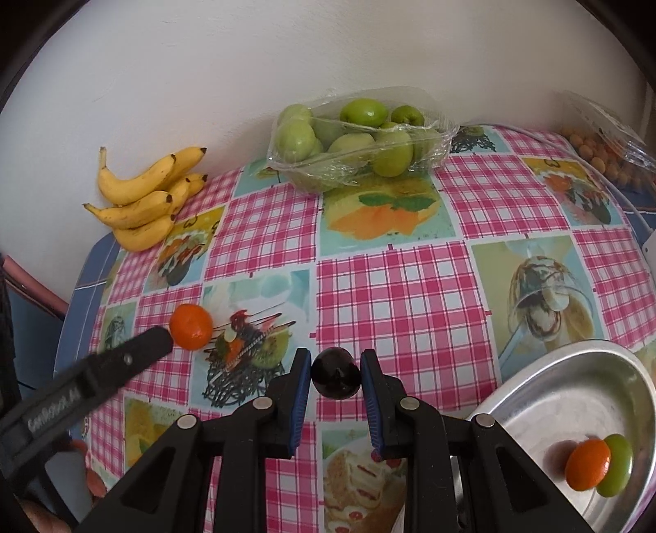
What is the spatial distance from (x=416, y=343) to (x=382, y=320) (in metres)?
0.029

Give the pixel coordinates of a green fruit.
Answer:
[616,465]

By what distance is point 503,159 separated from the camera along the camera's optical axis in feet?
0.702

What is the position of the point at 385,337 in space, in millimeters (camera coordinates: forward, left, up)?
(167, -36, -33)

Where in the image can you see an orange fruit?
(586, 464)

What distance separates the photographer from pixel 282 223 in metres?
0.243

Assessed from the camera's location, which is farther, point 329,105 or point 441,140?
point 329,105

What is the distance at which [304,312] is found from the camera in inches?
7.57

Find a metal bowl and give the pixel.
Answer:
(574, 381)

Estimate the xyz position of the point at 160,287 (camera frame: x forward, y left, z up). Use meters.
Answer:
(0.256, 0.209, 0.002)

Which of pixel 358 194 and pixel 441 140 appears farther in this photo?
pixel 358 194

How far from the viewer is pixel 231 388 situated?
17.9 centimetres

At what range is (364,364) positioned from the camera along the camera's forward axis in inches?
4.27

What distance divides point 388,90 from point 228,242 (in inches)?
10.51

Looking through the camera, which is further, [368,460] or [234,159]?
[234,159]

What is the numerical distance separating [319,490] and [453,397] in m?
0.109

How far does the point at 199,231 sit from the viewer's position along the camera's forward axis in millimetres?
286

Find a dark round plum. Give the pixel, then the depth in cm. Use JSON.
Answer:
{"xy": [335, 372], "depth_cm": 11.3}

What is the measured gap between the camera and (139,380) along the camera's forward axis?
207 mm

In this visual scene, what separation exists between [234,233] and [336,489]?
25.8 centimetres

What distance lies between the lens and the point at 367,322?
175 mm
